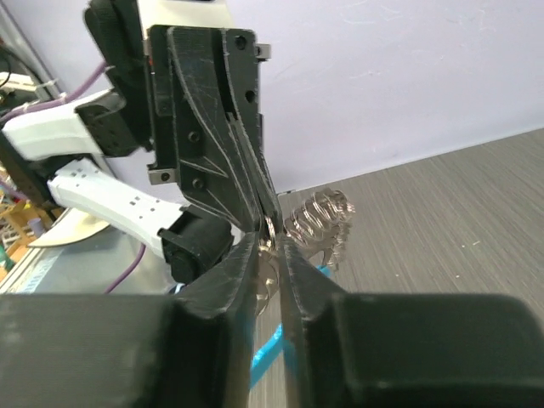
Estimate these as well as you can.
[INFO] camera depth of point x=121, y=288: 600 millimeters
[INFO] point x=138, y=183 range from camera: 750 millimeters
[INFO] spatial distance point x=207, y=243 to point x=366, y=74: 445 millimeters
[INFO] distance between point x=92, y=174 and point x=138, y=183: 288 millimeters
[INFO] d(point x=512, y=280, point x=121, y=288): 601 millimeters
[INFO] which farther point x=366, y=74 or point x=92, y=174: point x=366, y=74
[INFO] depth of point x=512, y=280: 394 millimeters
